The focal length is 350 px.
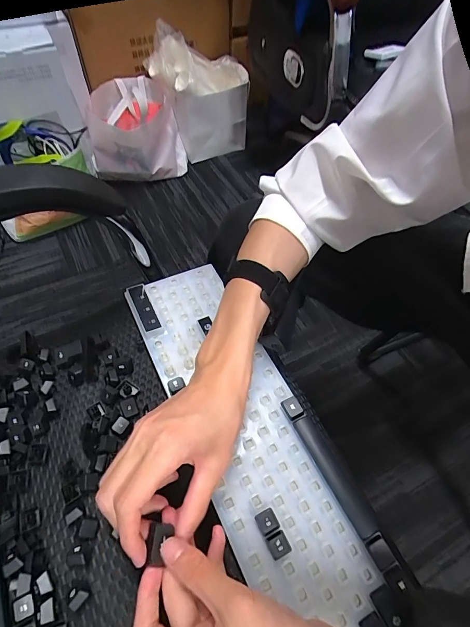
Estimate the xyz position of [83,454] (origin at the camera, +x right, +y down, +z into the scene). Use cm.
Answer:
(-15.7, 14.6, 35.3)

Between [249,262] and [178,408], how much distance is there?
15.9 centimetres

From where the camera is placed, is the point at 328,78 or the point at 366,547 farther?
the point at 328,78

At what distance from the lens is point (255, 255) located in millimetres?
346

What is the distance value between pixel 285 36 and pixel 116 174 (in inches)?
28.36

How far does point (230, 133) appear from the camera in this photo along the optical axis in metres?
1.381

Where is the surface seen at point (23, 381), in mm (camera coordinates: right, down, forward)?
(-240, 77, 386)

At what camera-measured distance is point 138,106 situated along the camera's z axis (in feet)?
3.904

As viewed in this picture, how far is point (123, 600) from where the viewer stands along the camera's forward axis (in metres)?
0.292

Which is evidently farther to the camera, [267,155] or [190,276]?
[267,155]

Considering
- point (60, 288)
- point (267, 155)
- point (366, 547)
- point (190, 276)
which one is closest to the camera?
point (366, 547)

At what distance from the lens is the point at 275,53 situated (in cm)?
101.2

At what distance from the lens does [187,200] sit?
1259 mm

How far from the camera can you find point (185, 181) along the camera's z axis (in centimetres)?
129.0

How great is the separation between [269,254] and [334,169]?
0.099 m

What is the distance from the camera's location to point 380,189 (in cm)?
31.9

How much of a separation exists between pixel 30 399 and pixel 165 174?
117.3cm

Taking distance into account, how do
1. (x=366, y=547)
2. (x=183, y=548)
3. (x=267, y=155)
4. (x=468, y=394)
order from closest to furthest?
1. (x=183, y=548)
2. (x=366, y=547)
3. (x=468, y=394)
4. (x=267, y=155)

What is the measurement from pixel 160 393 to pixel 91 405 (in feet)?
0.247

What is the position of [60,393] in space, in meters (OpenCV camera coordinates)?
(-0.201, 0.092, 0.395)

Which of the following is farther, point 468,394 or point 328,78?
point 468,394

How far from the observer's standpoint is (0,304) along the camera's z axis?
1007 millimetres

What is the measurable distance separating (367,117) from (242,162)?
41.13 inches
